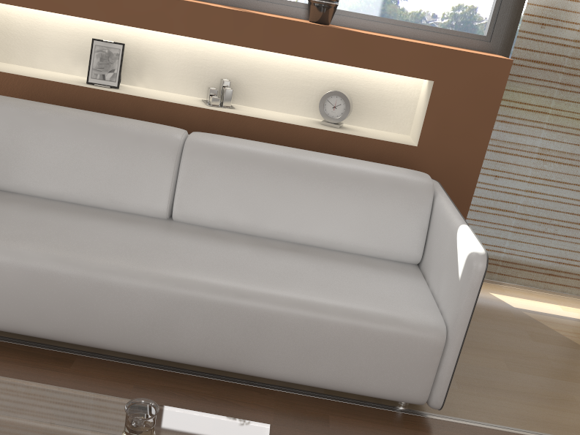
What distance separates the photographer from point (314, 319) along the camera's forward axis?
7.05 feet

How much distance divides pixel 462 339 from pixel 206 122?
1.64 metres

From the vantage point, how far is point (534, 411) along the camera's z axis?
2490 millimetres

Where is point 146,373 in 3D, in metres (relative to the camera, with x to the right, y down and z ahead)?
(-0.50, 0.55, 2.25)

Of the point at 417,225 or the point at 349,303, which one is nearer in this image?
the point at 349,303

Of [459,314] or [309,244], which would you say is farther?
[309,244]

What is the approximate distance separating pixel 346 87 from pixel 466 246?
1416 millimetres

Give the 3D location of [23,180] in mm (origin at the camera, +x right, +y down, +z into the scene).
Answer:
(-1083, -152, 2606)

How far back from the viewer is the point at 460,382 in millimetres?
2591

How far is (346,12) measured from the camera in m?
3.28

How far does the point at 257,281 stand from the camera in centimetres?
223

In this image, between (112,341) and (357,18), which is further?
(357,18)

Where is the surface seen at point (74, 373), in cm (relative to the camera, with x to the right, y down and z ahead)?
(-74, 53, 217)

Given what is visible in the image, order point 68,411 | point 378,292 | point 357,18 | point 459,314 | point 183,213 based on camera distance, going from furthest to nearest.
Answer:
point 357,18, point 183,213, point 378,292, point 459,314, point 68,411

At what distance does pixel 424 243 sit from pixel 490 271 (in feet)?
3.11

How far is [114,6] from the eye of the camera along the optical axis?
299cm

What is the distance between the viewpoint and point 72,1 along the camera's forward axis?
9.80 feet

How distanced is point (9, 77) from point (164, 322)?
5.51 feet

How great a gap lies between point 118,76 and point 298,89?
0.90m

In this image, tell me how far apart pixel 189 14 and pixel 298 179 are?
0.99 m

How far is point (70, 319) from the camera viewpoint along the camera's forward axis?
7.12 ft

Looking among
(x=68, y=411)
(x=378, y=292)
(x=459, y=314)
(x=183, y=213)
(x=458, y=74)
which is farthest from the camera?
(x=458, y=74)

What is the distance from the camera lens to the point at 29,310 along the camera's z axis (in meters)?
2.16
